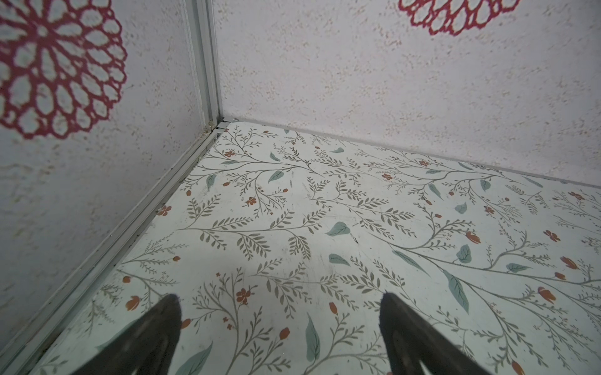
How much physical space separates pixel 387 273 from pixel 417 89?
1.044 feet

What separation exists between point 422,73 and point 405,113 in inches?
2.61

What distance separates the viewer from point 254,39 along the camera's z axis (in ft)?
1.24

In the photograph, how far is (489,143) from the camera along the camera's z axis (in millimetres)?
402

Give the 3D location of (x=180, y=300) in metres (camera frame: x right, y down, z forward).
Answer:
(-0.094, 0.098, 0.192)

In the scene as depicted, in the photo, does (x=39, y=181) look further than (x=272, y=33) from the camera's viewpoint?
No

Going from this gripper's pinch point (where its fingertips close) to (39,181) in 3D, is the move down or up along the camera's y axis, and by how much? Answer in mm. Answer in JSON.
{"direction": "up", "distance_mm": 55}

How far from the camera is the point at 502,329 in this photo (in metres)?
0.20

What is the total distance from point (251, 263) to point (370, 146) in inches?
12.03

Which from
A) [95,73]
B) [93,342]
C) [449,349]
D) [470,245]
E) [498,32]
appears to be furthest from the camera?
[498,32]

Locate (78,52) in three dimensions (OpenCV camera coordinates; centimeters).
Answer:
(-20.4, -12.5, 20.9)

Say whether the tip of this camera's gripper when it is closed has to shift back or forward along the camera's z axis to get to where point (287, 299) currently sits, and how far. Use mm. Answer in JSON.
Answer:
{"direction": "forward", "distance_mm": 106}

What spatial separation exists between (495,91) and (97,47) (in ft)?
1.88

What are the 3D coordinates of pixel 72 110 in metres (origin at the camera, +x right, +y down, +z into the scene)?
(-0.215, -0.072, 0.214)

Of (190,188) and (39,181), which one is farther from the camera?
(190,188)

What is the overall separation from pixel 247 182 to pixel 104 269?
0.596 feet

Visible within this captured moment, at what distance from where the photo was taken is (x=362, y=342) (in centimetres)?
17.9

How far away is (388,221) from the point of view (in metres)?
0.28

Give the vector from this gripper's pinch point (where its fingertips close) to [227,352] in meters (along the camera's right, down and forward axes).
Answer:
(-0.043, 0.075, 0.074)

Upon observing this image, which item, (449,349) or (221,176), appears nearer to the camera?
(449,349)

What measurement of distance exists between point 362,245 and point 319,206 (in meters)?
0.07

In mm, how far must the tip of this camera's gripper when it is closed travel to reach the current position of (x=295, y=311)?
115

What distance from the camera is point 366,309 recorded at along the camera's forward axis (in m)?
0.20

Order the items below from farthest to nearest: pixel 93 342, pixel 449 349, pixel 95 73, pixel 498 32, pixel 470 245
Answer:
pixel 498 32
pixel 470 245
pixel 95 73
pixel 93 342
pixel 449 349

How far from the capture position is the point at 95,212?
25.6 centimetres

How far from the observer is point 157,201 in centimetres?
28.1

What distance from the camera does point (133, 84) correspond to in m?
0.28
